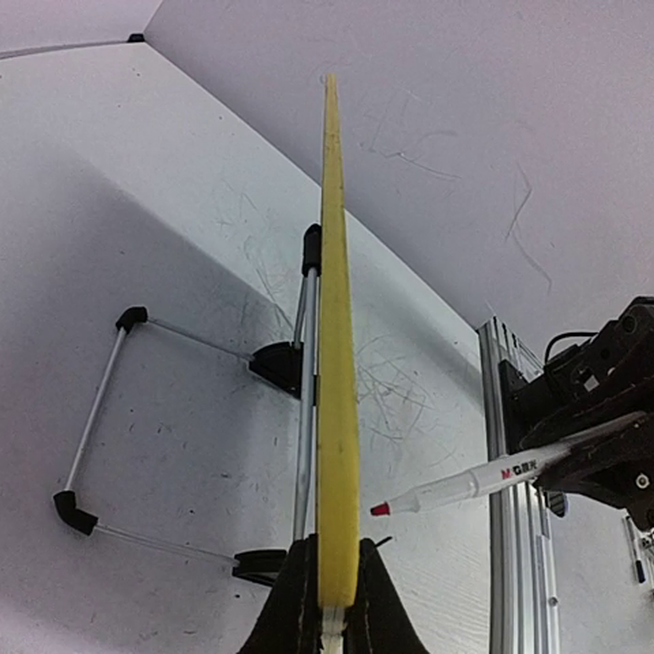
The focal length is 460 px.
the marker at column 502, row 473 forward distance from tips along the tool axis: 3.8 cm
the marker at column 502, row 473 left-right relation to gripper: right
